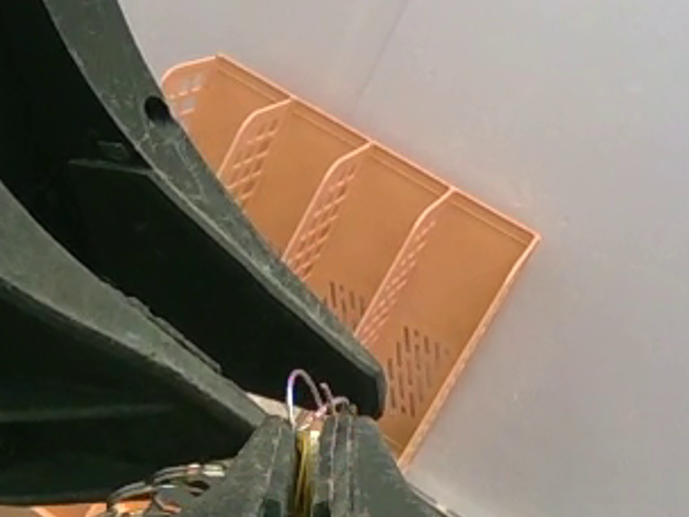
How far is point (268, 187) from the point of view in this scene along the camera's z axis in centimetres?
80.2

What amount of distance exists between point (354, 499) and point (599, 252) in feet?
2.166

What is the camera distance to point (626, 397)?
74.7 centimetres

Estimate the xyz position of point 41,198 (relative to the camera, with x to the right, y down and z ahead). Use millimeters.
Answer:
(-68, -13, 202)

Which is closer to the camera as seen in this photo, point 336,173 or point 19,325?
point 19,325

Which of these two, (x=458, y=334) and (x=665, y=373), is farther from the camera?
(x=458, y=334)

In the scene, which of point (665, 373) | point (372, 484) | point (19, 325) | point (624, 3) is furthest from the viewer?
point (665, 373)

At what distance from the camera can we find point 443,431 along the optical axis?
836 mm

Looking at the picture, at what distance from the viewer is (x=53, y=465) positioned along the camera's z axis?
191 mm

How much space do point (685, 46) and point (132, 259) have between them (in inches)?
22.34

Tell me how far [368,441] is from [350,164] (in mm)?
612

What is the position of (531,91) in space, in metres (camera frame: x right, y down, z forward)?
(0.150, -0.132, 0.721)

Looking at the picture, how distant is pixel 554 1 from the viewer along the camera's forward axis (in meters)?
0.696

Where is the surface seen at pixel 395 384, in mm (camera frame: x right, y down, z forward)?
(48, 118, 825)

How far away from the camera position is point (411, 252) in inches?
28.61

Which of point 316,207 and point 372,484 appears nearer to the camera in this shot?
point 372,484

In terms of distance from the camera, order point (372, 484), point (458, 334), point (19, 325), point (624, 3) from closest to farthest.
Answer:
point (372, 484), point (19, 325), point (624, 3), point (458, 334)

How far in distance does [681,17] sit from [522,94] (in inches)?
5.13

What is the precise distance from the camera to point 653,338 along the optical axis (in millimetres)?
724

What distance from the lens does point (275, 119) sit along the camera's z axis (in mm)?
761

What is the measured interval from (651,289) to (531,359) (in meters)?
0.122

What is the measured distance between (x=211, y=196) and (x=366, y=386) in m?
0.054

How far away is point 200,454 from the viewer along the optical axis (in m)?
0.179
